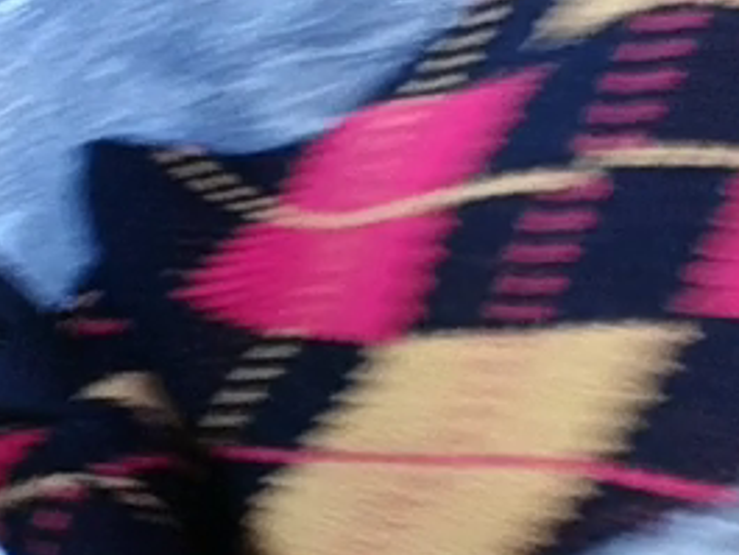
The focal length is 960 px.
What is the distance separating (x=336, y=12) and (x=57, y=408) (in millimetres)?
74

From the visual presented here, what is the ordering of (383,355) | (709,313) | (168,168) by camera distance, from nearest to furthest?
(709,313) → (383,355) → (168,168)

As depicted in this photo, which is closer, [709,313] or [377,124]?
[709,313]

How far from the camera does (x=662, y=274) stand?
95 mm

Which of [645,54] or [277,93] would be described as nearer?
[645,54]

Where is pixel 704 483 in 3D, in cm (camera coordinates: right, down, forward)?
(3.5, 2.2, 9.4)

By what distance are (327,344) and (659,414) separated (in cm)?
4.4

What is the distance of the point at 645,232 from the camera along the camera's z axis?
3.79 inches

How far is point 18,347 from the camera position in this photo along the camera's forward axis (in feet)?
0.45

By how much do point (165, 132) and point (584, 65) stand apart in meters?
0.09

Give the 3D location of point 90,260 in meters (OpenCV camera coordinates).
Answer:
(-0.045, -0.003, 0.149)

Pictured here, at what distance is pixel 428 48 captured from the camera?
0.13 m

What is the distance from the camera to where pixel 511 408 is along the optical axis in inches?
4.03

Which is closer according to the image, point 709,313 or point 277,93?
point 709,313

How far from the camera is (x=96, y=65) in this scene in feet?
0.61

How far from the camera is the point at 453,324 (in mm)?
108

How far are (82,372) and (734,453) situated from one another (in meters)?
0.09

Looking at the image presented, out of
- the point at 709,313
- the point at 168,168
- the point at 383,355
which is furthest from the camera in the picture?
the point at 168,168

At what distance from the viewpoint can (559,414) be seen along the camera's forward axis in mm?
100

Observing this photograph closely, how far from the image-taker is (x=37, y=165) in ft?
0.63

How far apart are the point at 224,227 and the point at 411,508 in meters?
0.05

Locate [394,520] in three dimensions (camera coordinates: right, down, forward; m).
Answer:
(0.003, 0.029, 0.110)
